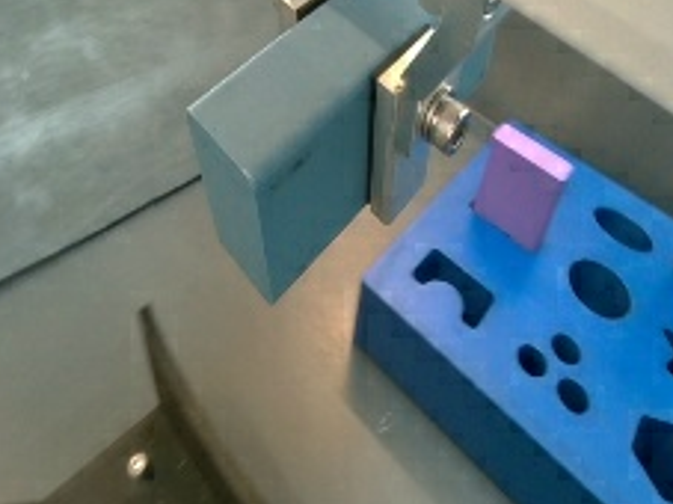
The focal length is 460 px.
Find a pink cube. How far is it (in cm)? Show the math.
Position in the image: (523, 188)
Endpoints: (484, 172), (555, 202)
Apparent size = sqrt((555 - 484)**2 + (202 - 172)**2) = 77 px
Physical size ~ 5.1 cm
Distance = focal length * physical size / apparent size = 460 * 5.1 / 77 = 30.5 cm
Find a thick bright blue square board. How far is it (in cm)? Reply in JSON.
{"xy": [582, 375], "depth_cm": 28.0}
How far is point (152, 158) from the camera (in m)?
0.400
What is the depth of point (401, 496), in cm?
27.9
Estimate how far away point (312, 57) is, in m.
0.131
